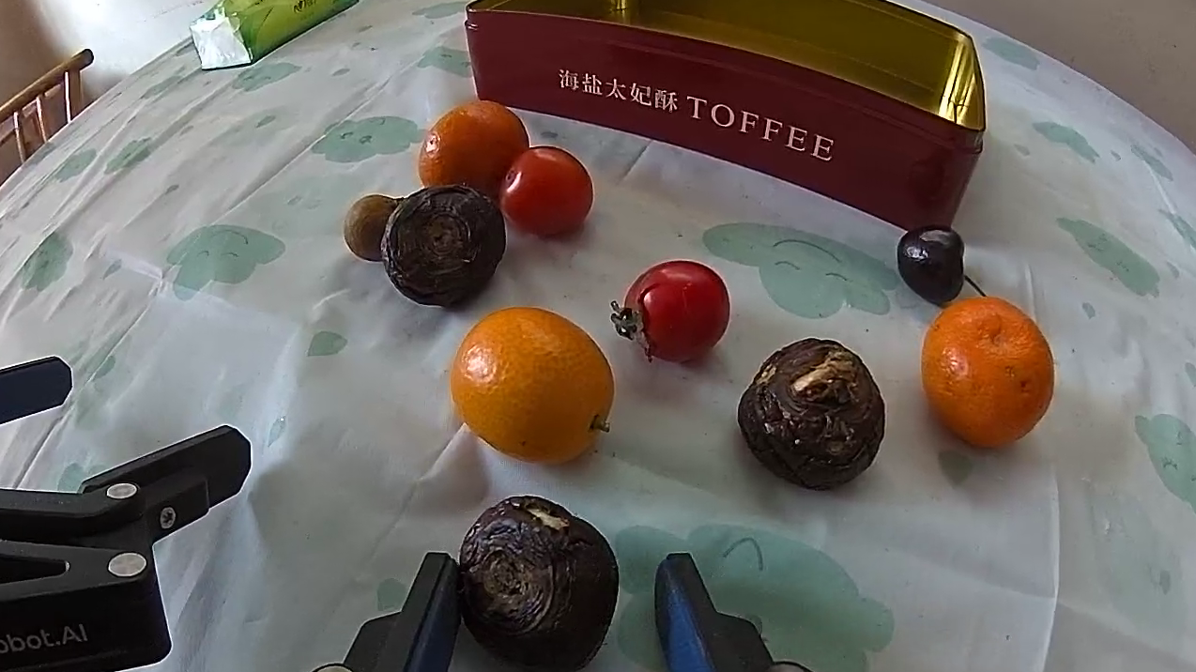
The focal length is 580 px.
For someone opposite the camera, to bring the tomato at <677, 308> closer to the small brown fruit at <363, 227>, should I say move it to your right or left?
=> right
If the small brown fruit at <363, 227> and the tomato at <677, 308> traded places, would the tomato at <677, 308> then be on the right or left of the small brown fruit at <363, 227> in the photo?
=> left
